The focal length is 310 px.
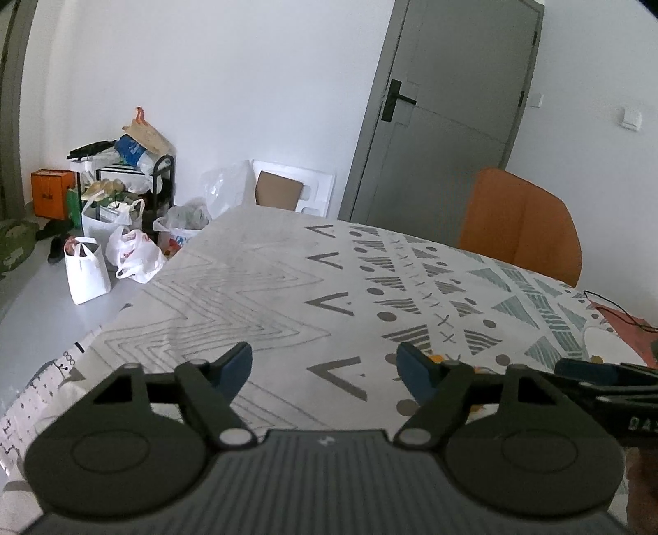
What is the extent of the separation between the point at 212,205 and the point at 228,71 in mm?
736

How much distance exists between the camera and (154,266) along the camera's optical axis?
1.247 metres

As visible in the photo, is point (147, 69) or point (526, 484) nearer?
point (526, 484)

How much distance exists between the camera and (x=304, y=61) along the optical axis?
1.273 meters

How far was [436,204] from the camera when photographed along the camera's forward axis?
164.6 cm

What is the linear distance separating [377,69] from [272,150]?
2.318 feet

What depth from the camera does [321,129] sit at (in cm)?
146.3

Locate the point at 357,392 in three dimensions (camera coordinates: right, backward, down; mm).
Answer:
(22, -203, 82)

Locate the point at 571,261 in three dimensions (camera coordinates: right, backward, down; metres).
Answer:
(0.732, -0.698, -0.042)

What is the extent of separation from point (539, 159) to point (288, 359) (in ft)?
5.357

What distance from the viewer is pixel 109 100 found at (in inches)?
50.14

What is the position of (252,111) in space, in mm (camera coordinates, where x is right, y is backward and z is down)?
(-389, -1405, -859)

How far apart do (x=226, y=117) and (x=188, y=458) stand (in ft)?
5.583

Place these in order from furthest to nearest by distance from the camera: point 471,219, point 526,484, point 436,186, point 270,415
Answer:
point 436,186
point 471,219
point 270,415
point 526,484

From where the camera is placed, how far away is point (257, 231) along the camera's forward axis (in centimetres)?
38.5

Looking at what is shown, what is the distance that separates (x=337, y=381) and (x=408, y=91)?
158.4cm

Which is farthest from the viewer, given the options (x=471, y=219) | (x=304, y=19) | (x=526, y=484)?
(x=304, y=19)

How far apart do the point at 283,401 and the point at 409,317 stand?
0.152 meters

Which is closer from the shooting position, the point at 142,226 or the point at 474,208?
the point at 474,208

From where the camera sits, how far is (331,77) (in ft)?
4.325

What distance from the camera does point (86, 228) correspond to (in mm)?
1193

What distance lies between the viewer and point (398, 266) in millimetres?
382

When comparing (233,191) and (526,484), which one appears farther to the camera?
(233,191)
